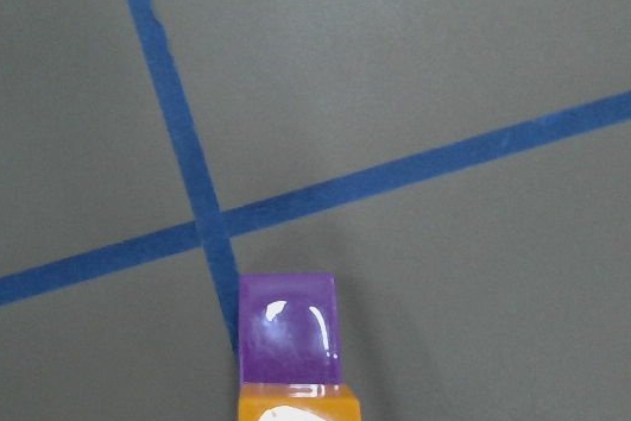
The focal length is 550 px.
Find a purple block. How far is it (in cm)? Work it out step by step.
Location: (289, 310)
Edge pixels: (239, 328), (338, 328)
Apparent span = 338 − 239 = 99 px
Actual span ≈ 3.1 cm
Depth = focal length × actual span / apparent span = 550 × 3.1 / 99 = 17.2 cm
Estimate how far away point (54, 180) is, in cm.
20.3
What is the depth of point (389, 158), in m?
0.198
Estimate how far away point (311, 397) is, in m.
0.147
